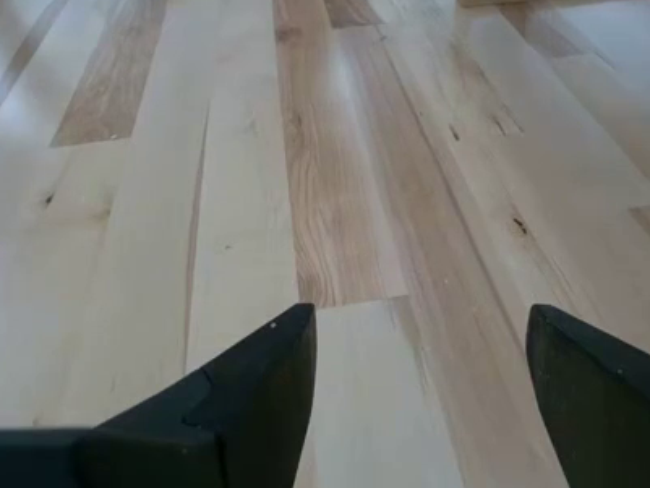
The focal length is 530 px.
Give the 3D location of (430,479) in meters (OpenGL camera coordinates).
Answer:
(0.033, -0.072, -0.159)

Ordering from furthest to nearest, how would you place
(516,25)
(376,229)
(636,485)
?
(516,25)
(376,229)
(636,485)

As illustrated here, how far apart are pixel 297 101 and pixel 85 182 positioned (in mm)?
129

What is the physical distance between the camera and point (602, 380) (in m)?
0.072

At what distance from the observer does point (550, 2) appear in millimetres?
402

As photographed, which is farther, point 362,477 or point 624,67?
point 624,67

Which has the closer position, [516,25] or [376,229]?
[376,229]

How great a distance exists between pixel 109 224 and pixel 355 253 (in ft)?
0.398

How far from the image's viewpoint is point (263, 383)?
0.074 m

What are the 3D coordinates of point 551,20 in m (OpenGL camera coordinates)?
(0.171, 0.169, -0.379)

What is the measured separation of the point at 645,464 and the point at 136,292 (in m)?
0.204

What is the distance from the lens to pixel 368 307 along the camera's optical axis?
21.1cm

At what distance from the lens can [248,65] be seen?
36.8cm

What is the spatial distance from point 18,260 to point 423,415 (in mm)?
194

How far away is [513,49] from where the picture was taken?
35.2cm

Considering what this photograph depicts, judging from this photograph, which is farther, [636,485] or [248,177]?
[248,177]

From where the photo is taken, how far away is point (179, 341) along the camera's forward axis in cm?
20.7

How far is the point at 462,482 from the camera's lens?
6.19 inches

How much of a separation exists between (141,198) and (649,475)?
0.256m

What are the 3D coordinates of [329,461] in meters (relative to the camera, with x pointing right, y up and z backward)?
(0.002, -0.069, -0.168)

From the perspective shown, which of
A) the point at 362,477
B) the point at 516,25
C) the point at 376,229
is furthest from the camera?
the point at 516,25

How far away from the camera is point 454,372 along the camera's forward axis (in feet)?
0.606

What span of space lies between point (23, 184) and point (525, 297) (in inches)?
10.28
